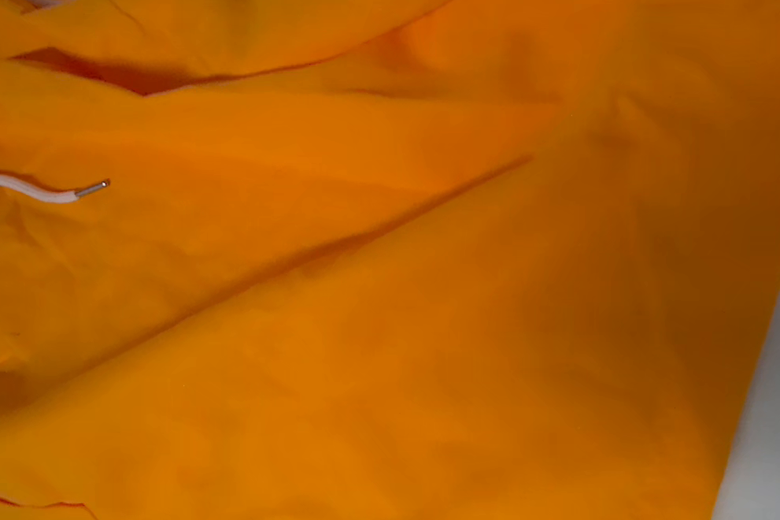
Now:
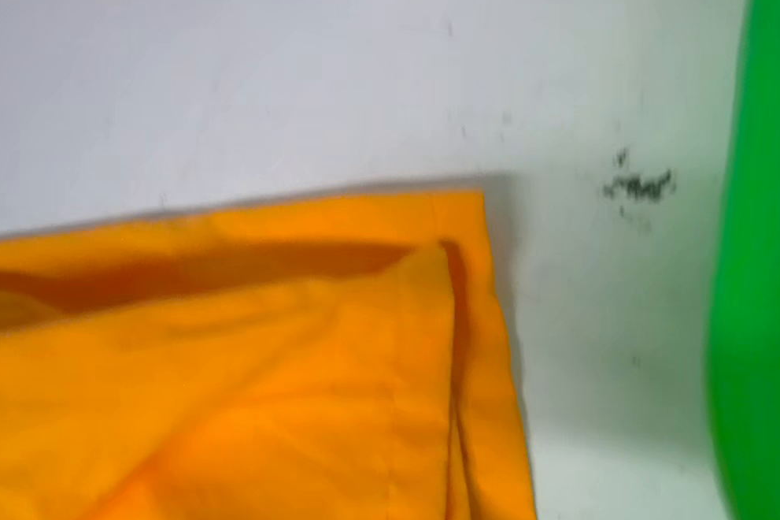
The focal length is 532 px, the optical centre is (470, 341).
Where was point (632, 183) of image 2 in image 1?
out of view
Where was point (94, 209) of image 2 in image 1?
out of view
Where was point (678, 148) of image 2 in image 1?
out of view
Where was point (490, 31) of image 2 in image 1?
out of view
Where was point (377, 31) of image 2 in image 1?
out of view
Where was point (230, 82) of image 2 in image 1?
out of view
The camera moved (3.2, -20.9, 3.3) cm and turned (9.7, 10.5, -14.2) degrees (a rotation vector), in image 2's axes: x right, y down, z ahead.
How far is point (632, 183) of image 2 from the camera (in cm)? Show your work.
Match in image 1: out of view, so can't triangulate
Estimated depth ≈ 21.6 cm
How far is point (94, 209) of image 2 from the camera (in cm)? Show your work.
Match in image 1: out of view, so can't triangulate
Estimated depth ≈ 24.8 cm
